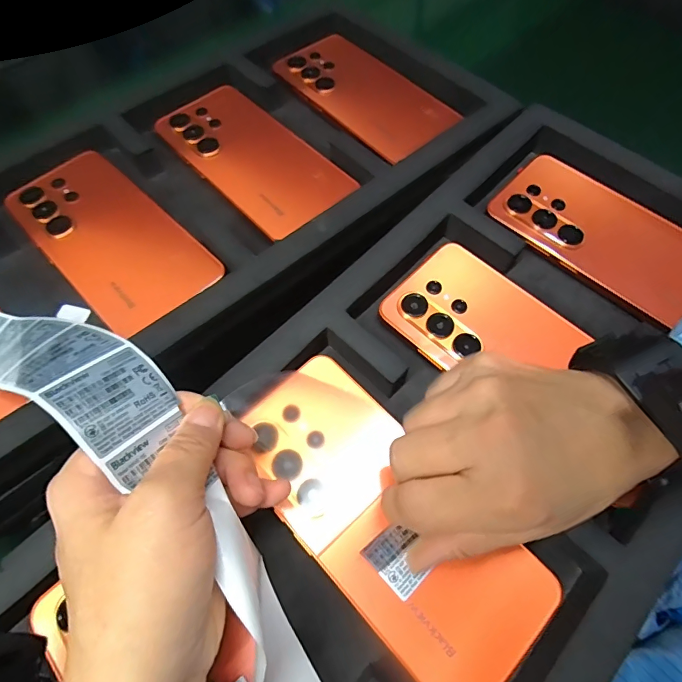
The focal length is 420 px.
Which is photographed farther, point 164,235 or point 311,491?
point 164,235

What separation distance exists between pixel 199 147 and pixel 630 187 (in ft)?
1.031

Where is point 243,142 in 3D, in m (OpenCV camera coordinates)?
(-0.075, -0.152, 0.325)

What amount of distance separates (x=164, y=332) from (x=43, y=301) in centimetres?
9.9

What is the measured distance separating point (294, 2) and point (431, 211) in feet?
5.139

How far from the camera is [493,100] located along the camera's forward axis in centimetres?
32.1

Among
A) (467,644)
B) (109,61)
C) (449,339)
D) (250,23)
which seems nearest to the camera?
(467,644)

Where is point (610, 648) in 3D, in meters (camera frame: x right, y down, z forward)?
(0.111, 0.126, 0.173)

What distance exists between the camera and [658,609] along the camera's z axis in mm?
325

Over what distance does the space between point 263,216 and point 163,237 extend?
0.225 feet

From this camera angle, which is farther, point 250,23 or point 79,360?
point 250,23

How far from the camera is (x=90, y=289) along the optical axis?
0.264 m

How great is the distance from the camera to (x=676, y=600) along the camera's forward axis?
0.325m

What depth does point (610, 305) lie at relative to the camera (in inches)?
10.73

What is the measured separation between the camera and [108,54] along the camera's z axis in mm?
1868

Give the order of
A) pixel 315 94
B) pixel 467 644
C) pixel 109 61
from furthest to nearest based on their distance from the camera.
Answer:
pixel 109 61
pixel 315 94
pixel 467 644

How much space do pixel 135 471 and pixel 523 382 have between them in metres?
0.160

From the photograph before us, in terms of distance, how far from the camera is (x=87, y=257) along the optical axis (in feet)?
0.911

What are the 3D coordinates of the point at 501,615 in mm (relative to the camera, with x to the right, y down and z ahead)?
(74, 127, 196)

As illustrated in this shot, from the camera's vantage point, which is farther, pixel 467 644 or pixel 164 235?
pixel 164 235

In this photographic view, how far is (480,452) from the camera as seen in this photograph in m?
0.160

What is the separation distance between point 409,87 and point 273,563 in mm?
354

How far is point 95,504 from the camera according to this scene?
14.0 centimetres
